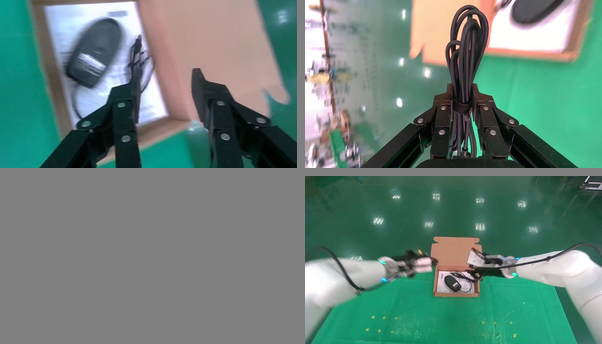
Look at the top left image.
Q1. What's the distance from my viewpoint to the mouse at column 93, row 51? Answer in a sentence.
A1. The camera is 32.6 cm from the mouse at column 93, row 51.

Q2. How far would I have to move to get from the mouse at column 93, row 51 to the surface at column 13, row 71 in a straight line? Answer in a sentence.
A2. The distance is about 10.9 cm.

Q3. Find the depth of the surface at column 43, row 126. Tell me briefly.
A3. About 30.0 cm.

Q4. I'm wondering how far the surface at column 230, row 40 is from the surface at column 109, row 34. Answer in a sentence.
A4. I'd say 23.0 cm.

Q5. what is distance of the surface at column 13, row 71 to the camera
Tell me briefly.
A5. Close to 29.5 cm.

